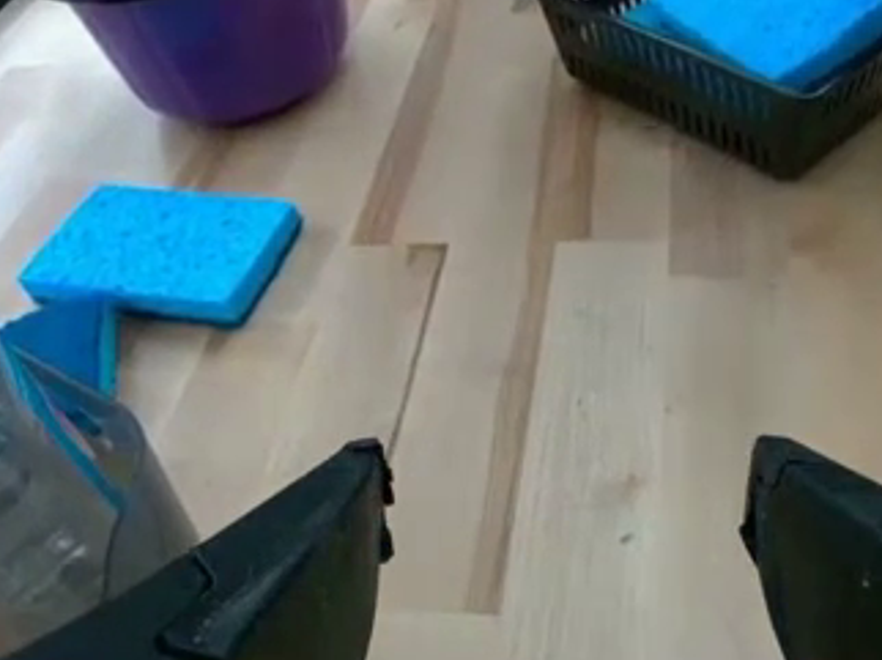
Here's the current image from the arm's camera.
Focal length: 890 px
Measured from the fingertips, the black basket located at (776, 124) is 26.8 cm away.
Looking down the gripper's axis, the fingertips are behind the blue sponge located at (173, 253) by 25.0 cm.
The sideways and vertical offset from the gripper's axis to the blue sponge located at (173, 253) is 13.9 cm left and 4.1 cm down.
